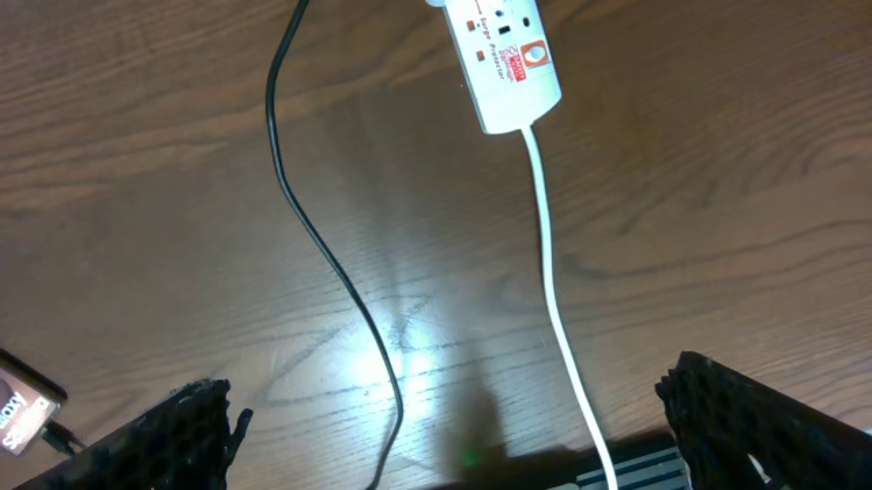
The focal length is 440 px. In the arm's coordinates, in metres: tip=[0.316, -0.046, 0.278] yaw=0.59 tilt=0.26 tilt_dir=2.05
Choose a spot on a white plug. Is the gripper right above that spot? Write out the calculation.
White plug: at (497, 31)
Going straight down, the gripper lands at: (424, 225)
Error right in the image ≈ 0.054 m
Error up in the image ≈ 0.148 m
Image right, in the arm's axes = (cos(yaw), sin(yaw)) = (cos(0.59), sin(0.59)) = (0.831, 0.556)
Image up, in the arm's axes = (-sin(yaw), cos(yaw)) = (-0.556, 0.831)
Move = error right · image right + error up · image up = 0.054 · (0.831, 0.556) + 0.148 · (-0.556, 0.831) = (-0.037, 0.153) m
Target = tip + move = (0.316, -0.046) + (-0.037, 0.153) = (0.279, 0.107) m
Length of the move = √((-0.037)² + 0.153²) = 0.157 m
Lined up (within 0.02 m)? 0.157 ≥ 0.02, so no
